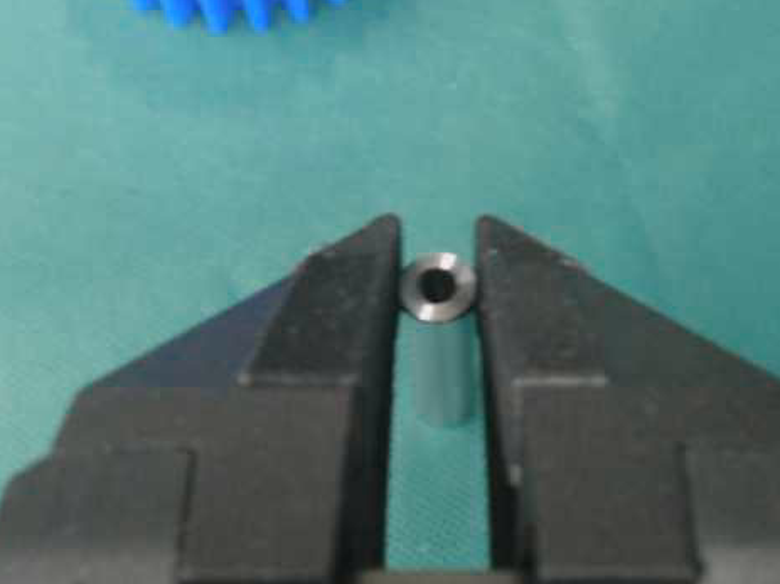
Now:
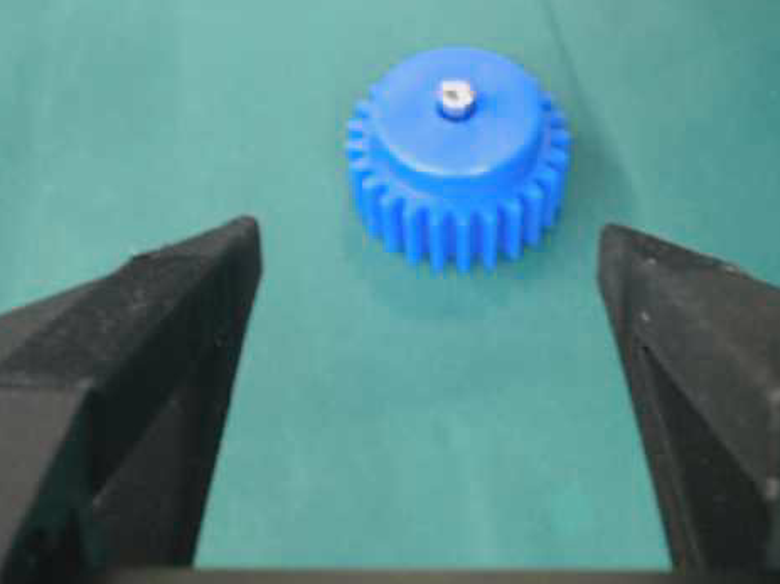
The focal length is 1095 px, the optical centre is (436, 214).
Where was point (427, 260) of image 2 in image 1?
[198, 15]
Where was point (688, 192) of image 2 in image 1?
out of view
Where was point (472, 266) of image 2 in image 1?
[272, 20]
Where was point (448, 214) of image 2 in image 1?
out of view
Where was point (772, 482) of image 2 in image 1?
on the gripper
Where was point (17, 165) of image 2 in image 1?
out of view
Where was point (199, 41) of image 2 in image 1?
out of view
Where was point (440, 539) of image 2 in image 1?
hidden
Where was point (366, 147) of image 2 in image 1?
out of view
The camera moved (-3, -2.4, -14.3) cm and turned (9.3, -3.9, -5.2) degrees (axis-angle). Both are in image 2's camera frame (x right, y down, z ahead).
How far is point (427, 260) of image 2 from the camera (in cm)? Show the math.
Same point in image 1: (198, 15)
Lens distortion: small
Corrected for the turn = (198, 15) rotated by (-9.3, 3.9, 5.2) degrees = (289, 179)
Shift in x = 289 - 427 = -138 px
Pixels from centre = 289 - 436 = -147 px
Depth = (focal length * move right - pixels from centre * move ahead) / shift = (1095 * (-3) - (-147) * (-14.3)) / (-138) = (-3285 - 2102.1) / (-138) = -5387.1 / (-138) = 39.0 cm
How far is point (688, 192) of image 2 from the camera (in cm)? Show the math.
Same point in image 1: out of view, so can't triangulate
Estimated depth ≈ 41.0 cm
